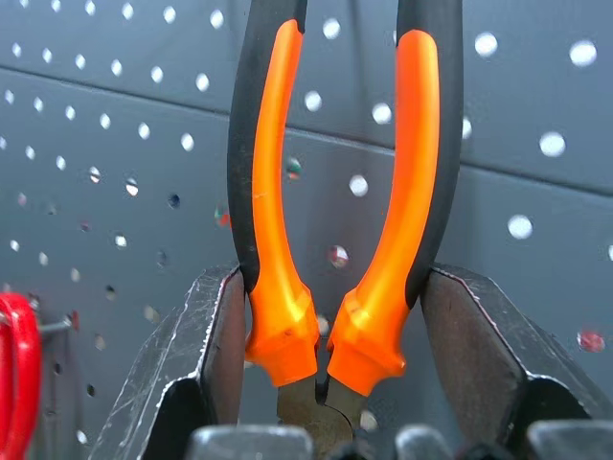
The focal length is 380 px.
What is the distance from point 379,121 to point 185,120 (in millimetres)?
79

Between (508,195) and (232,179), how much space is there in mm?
83

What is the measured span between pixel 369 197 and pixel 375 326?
5.4 cm

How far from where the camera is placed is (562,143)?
0.348 feet

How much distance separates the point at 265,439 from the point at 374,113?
10.6 centimetres

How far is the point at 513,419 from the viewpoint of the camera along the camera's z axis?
61 millimetres

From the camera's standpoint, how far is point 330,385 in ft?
0.305

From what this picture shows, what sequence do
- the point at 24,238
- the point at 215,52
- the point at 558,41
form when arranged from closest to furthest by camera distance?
the point at 558,41, the point at 215,52, the point at 24,238

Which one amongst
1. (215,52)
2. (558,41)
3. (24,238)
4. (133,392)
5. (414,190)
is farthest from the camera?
(24,238)

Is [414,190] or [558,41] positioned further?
[558,41]

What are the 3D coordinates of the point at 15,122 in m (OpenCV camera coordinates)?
(-0.150, -0.055, 0.195)

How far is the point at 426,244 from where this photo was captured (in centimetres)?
8.2

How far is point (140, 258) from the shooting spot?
0.533 ft

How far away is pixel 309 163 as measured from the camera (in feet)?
0.448

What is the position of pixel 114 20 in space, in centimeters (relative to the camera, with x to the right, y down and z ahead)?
(-8.5, -9.4, 17.0)

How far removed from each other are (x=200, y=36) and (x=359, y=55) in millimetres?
67

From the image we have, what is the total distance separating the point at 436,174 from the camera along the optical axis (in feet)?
0.258

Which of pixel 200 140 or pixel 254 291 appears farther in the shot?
pixel 200 140

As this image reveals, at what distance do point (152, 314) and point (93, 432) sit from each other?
2.79 inches

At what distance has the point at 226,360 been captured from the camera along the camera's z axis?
6.9 centimetres

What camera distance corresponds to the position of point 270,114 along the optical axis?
8.1 centimetres

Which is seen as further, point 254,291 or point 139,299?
point 139,299

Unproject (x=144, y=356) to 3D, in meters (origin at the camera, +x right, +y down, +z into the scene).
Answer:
(-0.026, 0.021, 0.063)
